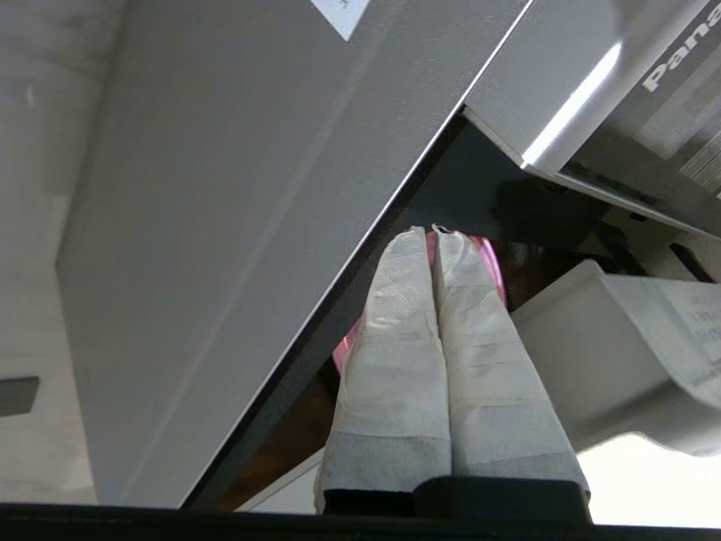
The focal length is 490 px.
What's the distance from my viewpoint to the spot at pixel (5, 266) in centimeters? 53.1 cm
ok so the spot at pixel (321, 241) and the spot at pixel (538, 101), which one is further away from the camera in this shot The spot at pixel (321, 241)
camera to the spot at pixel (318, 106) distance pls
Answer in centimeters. 15.9 cm
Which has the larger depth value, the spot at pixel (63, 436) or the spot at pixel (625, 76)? The spot at pixel (63, 436)
